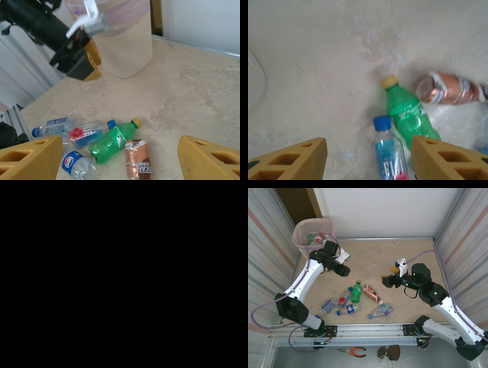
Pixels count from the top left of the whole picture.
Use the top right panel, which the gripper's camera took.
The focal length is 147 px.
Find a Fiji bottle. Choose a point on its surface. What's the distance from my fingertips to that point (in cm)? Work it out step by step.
Where the fingertips would meet: pixel (367, 142), depth ~ 9.4 cm
Fiji bottle: pixel (392, 159), depth ~ 23.8 cm
Forward = object depth - fingertip depth = 23.8 - 9.4 = 14.4 cm
Right of the fingertips ~ 4.2 cm
Down from the fingertips ~ 8.1 cm
Total distance = sqrt(forward**2 + right**2 + down**2) = sqrt(14.4**2 + 4.2**2 + 8.1**2) = 17.0 cm
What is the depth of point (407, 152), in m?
0.298
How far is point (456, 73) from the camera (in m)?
0.310
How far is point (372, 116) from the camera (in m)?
0.295
